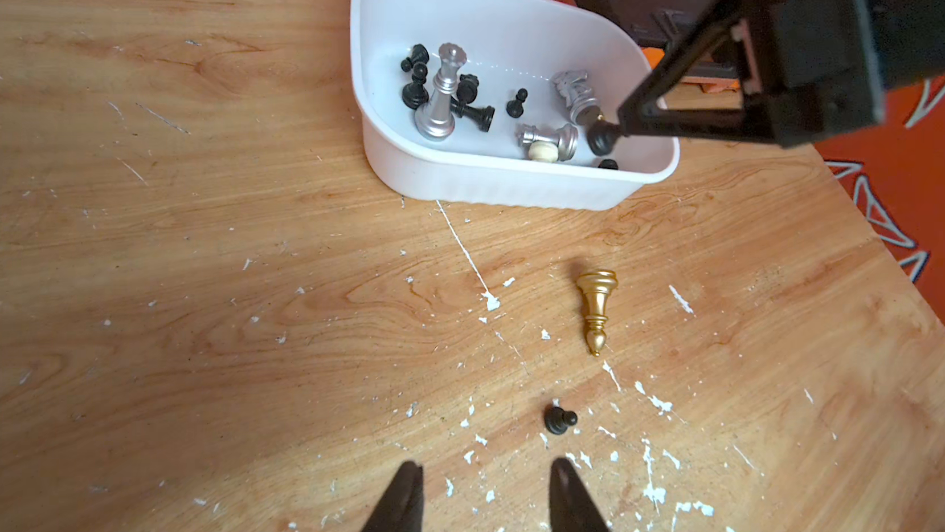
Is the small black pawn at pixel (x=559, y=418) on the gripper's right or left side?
right
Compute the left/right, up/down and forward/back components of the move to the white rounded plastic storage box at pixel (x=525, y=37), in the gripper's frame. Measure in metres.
right by 0.036 m, up by 0.099 m, forward by 0.320 m
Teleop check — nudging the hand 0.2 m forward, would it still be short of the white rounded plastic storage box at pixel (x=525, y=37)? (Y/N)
Y
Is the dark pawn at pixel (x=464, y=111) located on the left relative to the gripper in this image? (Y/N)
Y
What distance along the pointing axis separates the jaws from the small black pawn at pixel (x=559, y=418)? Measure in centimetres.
10.9 cm
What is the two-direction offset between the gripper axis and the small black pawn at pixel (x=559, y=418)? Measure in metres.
right by 0.047 m, down by 0.101 m
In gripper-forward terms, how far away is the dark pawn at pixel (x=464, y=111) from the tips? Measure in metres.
0.267 m
